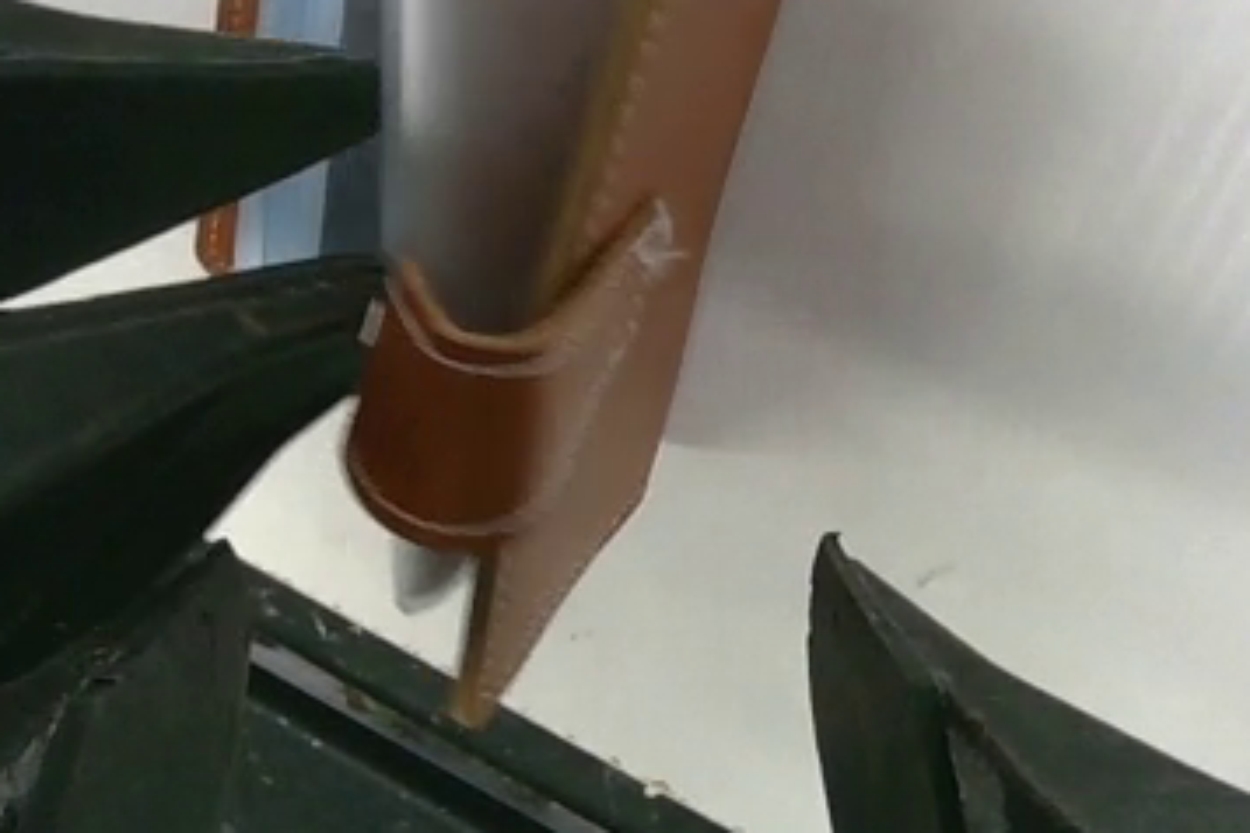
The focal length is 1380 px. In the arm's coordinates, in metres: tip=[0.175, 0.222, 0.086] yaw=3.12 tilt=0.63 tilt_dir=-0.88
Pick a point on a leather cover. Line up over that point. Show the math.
Leather cover: at (505, 453)
Going straight down, the gripper lands at: (535, 580)
Error right in the picture ≈ 0.006 m (measured in the arm's xy plane; from this camera angle, the point appears left of the landing spot)
Error up in the picture ≈ 0.024 m
Picture right, in the arm's axes = (cos(yaw), sin(yaw)) = (cos(3.12), sin(3.12)) = (-1.000, 0.022)
Picture up, in the arm's axes = (-sin(yaw), cos(yaw)) = (-0.022, -1.000)
Move = error right * picture right + error up * picture up = 0.006 * (-1.000, 0.022) + 0.024 * (-0.022, -1.000) = (-0.007, -0.024) m
Goal = tip + move = (0.175, 0.222) + (-0.007, -0.024) = (0.168, 0.198) m
Length of the move = sqrt((-0.007)^2 + (-0.024)^2) = 0.025 m
Lined up before moving (within 0.02 m)? 0.025 >= 0.02, so no
